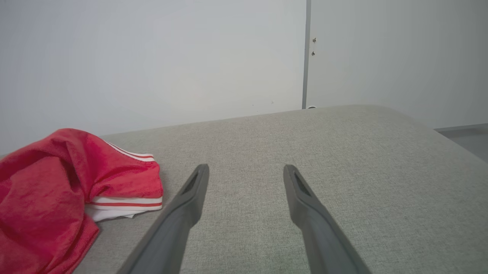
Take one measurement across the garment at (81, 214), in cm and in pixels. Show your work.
Physical size ≈ 13.6 cm
Endpoints: (81, 131), (81, 259)
Apparent size = 259 − 131 = 128 px
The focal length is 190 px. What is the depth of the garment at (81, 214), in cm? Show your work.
Distance from the camera = focal length × physical size ÷ apparent size = 190 × 13.6 ÷ 128 = 20.2 cm
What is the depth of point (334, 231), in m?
0.064
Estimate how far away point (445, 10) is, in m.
0.543
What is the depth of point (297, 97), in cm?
61.8
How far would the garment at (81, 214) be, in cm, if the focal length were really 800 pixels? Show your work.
Distance from the camera = focal length × physical size ÷ apparent size = 800 × 13.6 ÷ 128 = 85.0 cm
